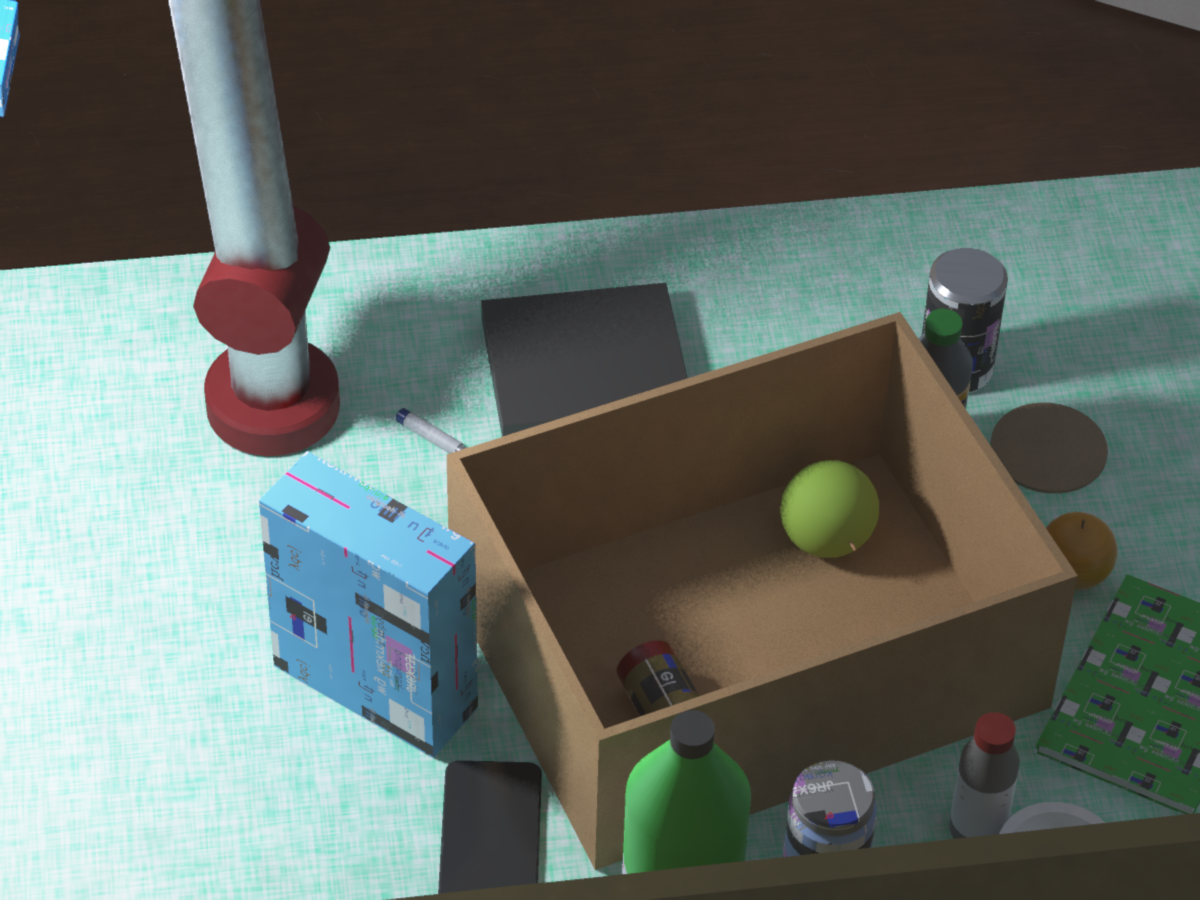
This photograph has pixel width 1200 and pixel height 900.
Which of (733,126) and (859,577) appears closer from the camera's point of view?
(859,577)

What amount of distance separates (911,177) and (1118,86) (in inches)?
13.47

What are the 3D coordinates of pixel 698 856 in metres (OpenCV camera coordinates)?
(0.069, 0.283, 2.356)

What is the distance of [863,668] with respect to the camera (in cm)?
255.8

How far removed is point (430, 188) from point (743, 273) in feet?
4.750

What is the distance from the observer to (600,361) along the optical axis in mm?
2921

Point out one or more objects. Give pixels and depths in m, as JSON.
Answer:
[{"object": "marker", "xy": [428, 431], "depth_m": 2.882}, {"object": "bottle", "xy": [985, 779], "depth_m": 2.556}]

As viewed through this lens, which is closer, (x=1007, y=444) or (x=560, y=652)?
(x=560, y=652)

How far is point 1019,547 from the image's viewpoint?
2.659 metres

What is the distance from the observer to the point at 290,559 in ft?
8.540

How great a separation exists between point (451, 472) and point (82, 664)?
1.134 ft

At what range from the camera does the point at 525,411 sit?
2882 mm

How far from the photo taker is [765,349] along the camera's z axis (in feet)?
9.738

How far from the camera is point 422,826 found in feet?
8.635

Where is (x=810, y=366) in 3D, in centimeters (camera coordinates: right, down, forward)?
(17.2, -6.8, 275.7)

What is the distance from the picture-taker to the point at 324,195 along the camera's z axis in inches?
173.58

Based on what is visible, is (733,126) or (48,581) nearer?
(48,581)

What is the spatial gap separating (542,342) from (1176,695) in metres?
0.629
